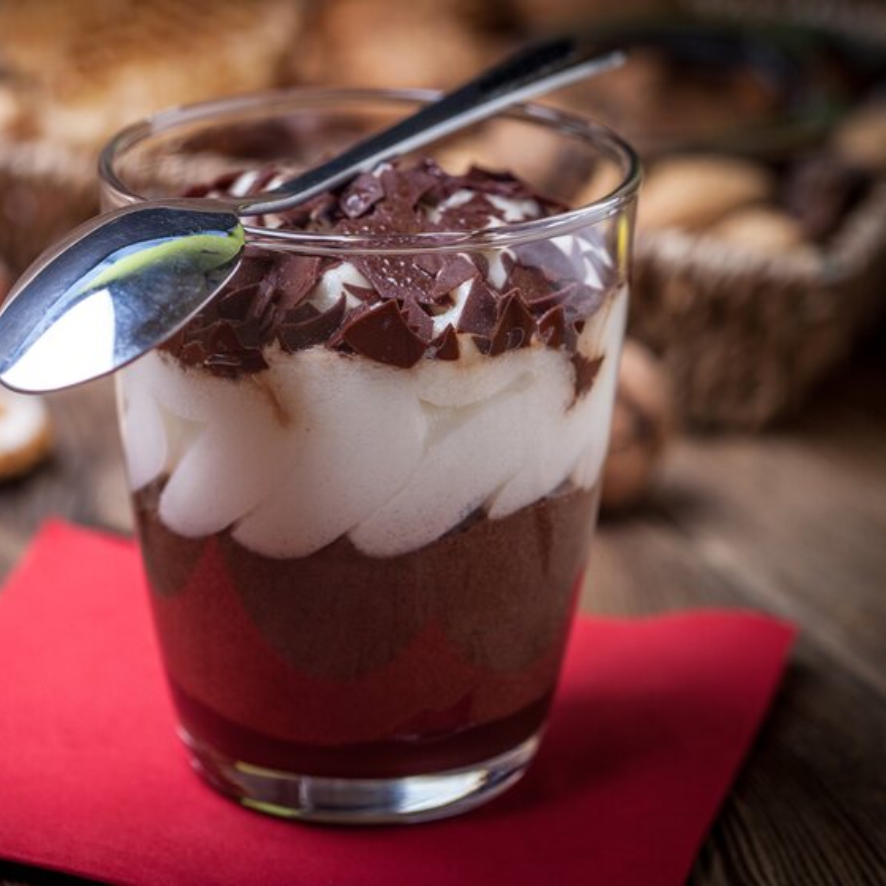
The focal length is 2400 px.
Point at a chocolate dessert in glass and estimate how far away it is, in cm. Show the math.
Pixel: (374, 451)
Endpoints: (336, 818), (418, 97)
Apparent size = √((418 - 336)² + (818 - 97)²) = 726 px
Actual size ≈ 10.3 cm
Depth = focal length × actual size / apparent size = 2400 × 10.3 / 726 = 34.0 cm
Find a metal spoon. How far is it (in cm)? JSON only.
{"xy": [206, 238], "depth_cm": 32.1}
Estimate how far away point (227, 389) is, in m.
0.33
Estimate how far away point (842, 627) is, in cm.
42.2
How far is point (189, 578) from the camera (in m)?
0.35
